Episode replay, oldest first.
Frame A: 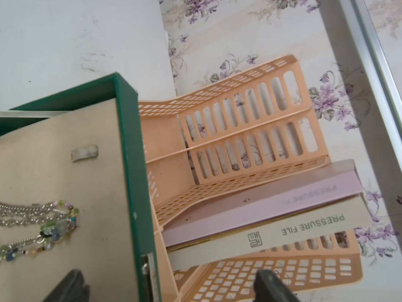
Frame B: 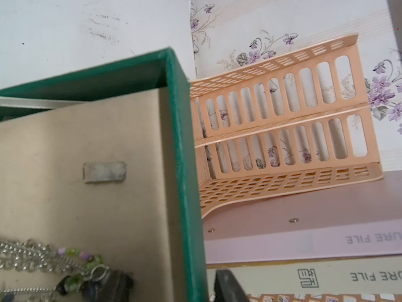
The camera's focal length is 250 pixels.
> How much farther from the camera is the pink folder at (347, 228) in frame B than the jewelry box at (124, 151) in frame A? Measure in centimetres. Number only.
4.2
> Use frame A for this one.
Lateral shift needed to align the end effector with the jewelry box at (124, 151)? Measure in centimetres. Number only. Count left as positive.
2.5
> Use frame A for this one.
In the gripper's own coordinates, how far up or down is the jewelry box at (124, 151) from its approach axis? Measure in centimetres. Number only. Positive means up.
2.0
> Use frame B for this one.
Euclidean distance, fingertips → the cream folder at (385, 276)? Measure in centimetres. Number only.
16.7
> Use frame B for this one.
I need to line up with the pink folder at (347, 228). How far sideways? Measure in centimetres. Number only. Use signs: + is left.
-13.1
